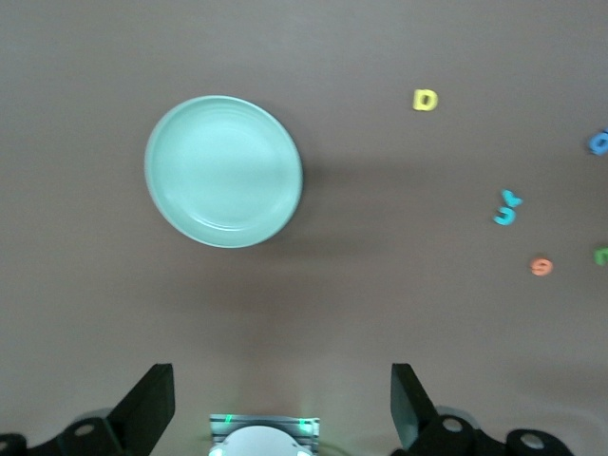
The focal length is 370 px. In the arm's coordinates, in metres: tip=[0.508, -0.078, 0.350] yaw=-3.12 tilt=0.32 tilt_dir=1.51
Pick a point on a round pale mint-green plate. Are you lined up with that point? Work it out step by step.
Round pale mint-green plate: at (224, 165)
Spot straight below the gripper: (305, 173)
Error right in the picture ≈ -0.105 m
Error up in the picture ≈ 0.015 m
Picture right, in the arm's axes = (cos(yaw), sin(yaw)) = (cos(-3.12), sin(-3.12)) = (-1.000, -0.022)
Picture up, in the arm's axes = (-sin(yaw), cos(yaw)) = (0.022, -1.000)
Move = error right * picture right + error up * picture up = -0.105 * (-1.000, -0.022) + 0.015 * (0.022, -1.000) = (0.105, -0.013) m
Goal = tip + move = (0.508, -0.078) + (0.105, -0.013) = (0.613, -0.091) m
Distance to move = sqrt(0.105^2 + (-0.013)^2) = 0.106 m
Lined up (within 0.02 m)? 0.106 >= 0.02, so no
